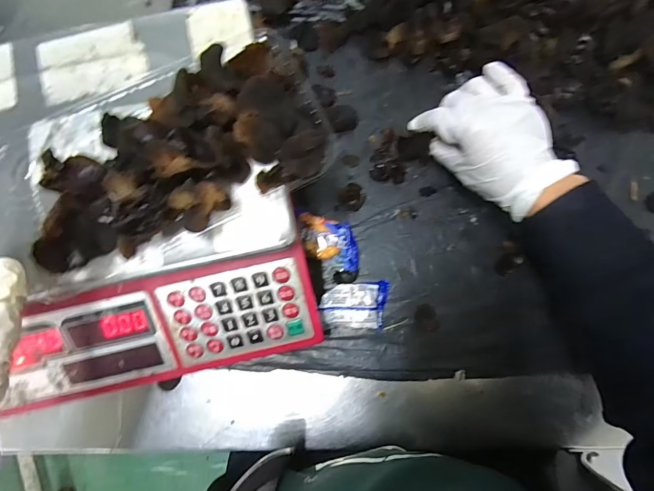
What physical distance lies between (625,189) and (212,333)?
439 millimetres

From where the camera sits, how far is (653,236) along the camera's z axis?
0.384 m

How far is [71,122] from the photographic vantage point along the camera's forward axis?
0.989ft

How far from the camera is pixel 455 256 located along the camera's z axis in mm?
386

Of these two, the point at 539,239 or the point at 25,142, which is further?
the point at 539,239

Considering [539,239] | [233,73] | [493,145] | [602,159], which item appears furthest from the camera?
[602,159]

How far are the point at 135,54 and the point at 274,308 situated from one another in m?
0.242

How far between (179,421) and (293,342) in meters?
0.147

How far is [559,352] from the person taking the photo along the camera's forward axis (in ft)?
1.198

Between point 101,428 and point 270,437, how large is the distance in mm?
166

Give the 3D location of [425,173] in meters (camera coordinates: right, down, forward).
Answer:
(0.106, -0.078, 0.403)

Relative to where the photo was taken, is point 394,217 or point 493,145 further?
point 394,217

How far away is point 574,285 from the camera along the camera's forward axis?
0.340 metres

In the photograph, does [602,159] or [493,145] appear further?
[602,159]

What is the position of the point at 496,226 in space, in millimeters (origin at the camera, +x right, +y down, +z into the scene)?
(174, -19, 383)

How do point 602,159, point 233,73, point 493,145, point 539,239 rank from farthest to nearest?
point 602,159, point 539,239, point 493,145, point 233,73

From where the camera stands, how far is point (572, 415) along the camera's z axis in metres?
0.359

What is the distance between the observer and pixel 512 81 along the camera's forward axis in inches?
13.58

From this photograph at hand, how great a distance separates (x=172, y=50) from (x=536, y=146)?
0.316 metres

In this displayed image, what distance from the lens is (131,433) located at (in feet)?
1.221

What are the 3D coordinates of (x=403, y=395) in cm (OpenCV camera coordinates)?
(7.7, 15.0, 37.3)

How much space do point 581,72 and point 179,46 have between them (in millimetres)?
401

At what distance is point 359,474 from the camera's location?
0.283m
